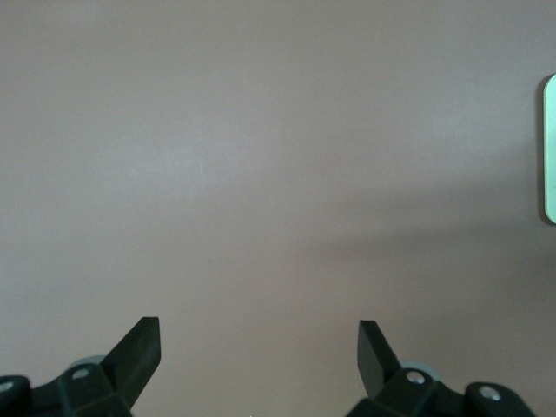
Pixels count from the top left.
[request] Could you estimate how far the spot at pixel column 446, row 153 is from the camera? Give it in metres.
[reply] Around 0.594 m.
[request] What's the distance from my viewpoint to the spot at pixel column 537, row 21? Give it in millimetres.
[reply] It's 567 mm away.
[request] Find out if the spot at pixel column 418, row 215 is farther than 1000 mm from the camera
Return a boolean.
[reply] False
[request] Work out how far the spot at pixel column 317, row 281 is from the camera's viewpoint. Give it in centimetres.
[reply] Around 62.5 cm.
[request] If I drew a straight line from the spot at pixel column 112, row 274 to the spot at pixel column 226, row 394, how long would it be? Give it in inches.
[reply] About 12.6 in apart.
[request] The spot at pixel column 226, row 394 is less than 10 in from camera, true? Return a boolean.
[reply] False
